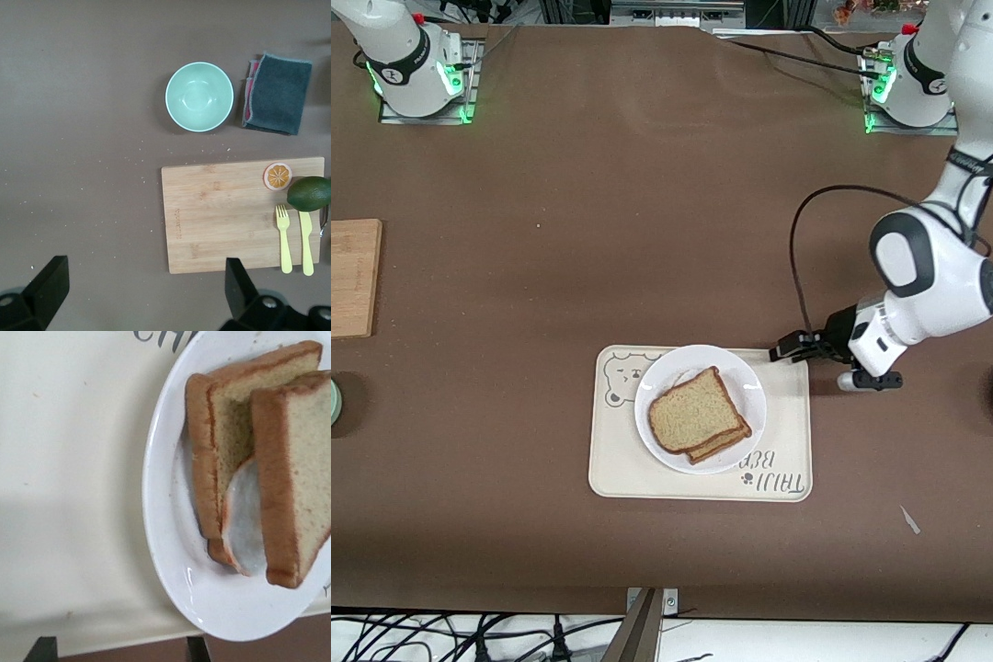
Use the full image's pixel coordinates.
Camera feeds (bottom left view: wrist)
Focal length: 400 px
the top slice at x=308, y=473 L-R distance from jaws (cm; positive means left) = -10.6
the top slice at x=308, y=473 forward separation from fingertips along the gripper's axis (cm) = 7.5
